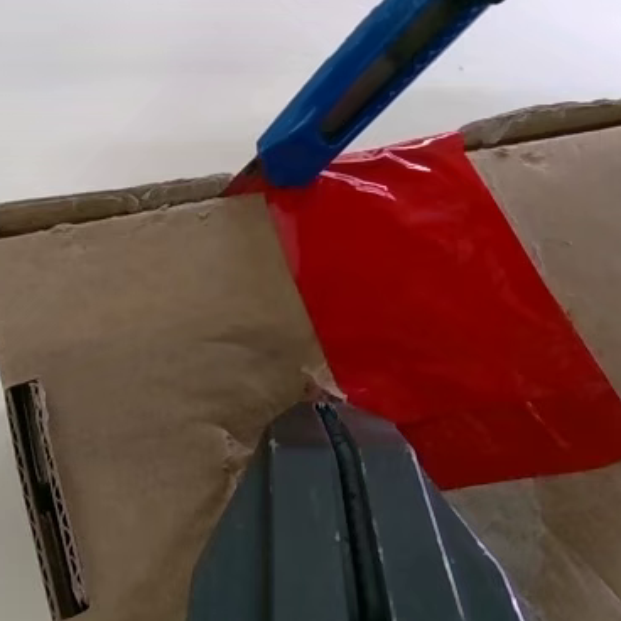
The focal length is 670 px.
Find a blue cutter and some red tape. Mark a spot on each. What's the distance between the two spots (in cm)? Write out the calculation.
Blue cutter: pixel (431, 7), depth ≈ 10.8 cm
Red tape: pixel (446, 336), depth ≈ 11.8 cm
Offset across the image ≈ 5.4 cm
Depth offset = 11.8 − 10.8 = 1.0 cm
Straight-line distance = √(offset across the image² + depth offset²) = √(5.4² + 1.0²) = 5.5 cm
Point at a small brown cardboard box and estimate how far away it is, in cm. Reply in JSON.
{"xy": [152, 333], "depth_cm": 11.0}
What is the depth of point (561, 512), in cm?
10.5
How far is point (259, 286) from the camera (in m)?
0.117
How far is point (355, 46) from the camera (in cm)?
11.7
